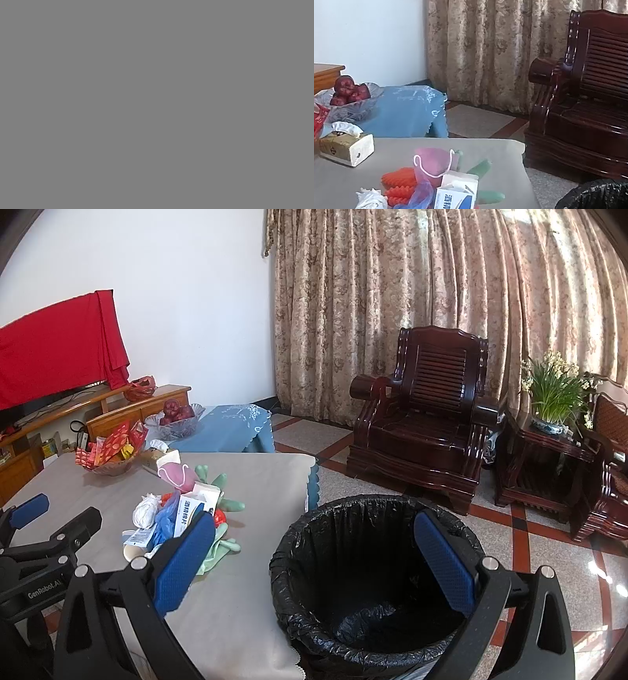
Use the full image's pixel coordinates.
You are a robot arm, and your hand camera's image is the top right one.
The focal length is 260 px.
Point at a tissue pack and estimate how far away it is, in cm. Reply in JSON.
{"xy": [347, 144], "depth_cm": 56.8}
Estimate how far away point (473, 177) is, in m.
0.369
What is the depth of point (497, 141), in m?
0.691
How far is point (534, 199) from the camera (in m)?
0.473
